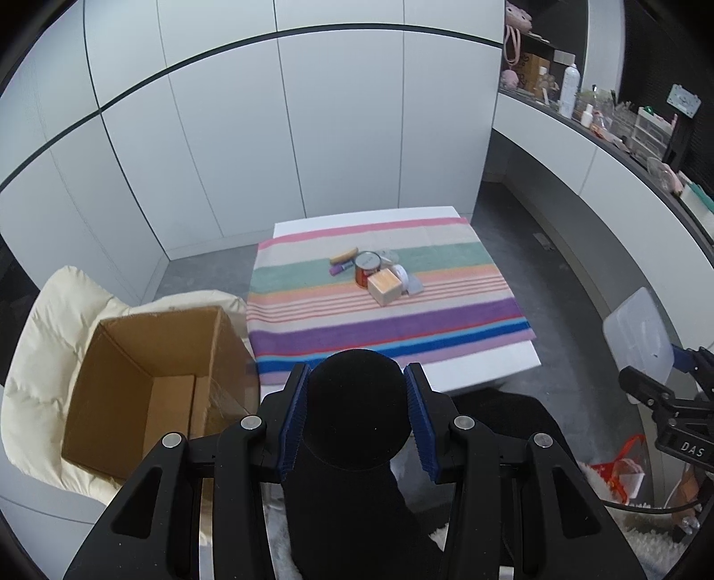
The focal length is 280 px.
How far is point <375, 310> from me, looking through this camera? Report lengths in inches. 21.7
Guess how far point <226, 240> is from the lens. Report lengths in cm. 135.1
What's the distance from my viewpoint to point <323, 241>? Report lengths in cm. 69.0
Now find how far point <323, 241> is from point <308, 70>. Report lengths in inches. 28.4
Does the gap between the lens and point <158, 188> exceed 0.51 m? Yep.
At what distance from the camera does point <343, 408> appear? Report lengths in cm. 11.2
